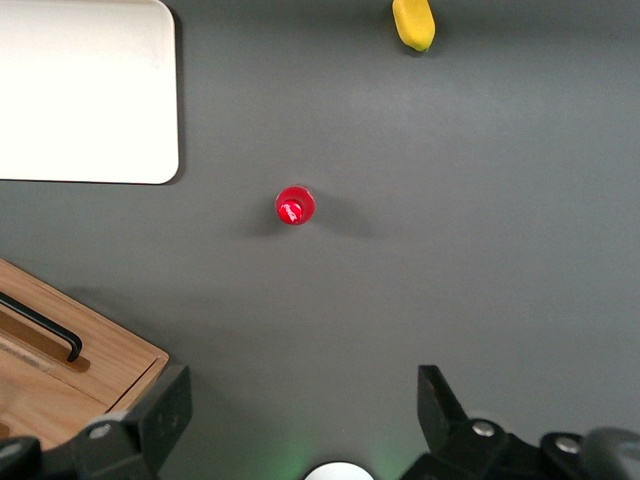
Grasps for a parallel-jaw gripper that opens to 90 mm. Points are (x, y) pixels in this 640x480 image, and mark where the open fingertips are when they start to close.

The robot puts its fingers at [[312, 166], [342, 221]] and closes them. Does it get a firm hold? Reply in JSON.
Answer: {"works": false, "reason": "misses"}

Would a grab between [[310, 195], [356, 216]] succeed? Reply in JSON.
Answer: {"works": false, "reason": "misses"}

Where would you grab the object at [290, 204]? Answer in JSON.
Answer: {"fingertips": [[269, 198], [316, 218]]}

